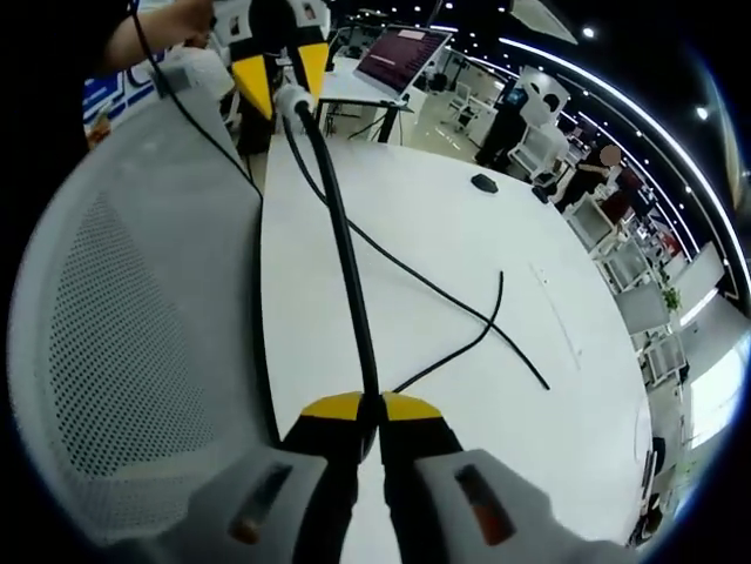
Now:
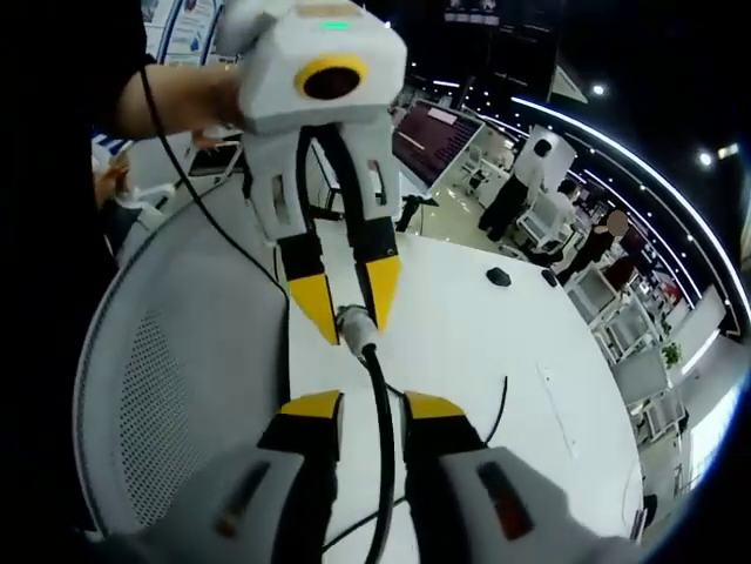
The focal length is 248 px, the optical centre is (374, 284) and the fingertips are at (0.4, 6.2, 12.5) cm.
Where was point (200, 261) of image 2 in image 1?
[168, 154]
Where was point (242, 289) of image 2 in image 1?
[214, 189]
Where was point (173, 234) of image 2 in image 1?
[140, 124]
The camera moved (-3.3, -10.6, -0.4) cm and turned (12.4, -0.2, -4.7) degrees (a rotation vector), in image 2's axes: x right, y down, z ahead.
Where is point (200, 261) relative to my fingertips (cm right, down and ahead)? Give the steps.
In image 1: (168, 154)
Lens distortion: too large to triangulate
Estimated depth ≈ 19.5 cm
Right of the camera ≈ -16.7 cm
Down from the camera ≈ -2.2 cm
From the fingertips = (right, down, depth) - fingertips = (-16.7, -2.2, 19.5) - (0.4, 6.2, 12.5) = (-17.1, -8.4, 7.0) cm
If I closed now, would that point be between the fingertips? no
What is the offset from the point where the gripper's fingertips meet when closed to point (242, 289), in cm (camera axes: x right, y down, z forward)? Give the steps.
In image 1: (214, 189)
Lens distortion: too large to triangulate
Estimated depth ≈ 27.2 cm
Right of the camera ≈ -16.1 cm
Down from the camera ≈ 0.6 cm
From the fingertips = (right, down, depth) - fingertips = (-16.1, 0.6, 27.2) - (0.4, 6.2, 12.5) = (-16.5, -5.6, 14.7) cm
If I closed now, would that point be between the fingertips? no
